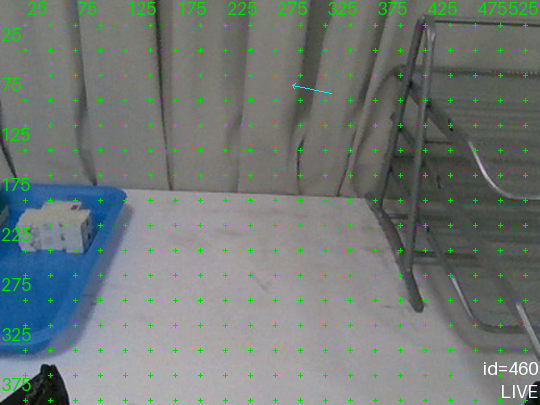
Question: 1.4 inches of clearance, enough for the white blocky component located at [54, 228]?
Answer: no

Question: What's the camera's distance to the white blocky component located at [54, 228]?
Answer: about 25.7 inches

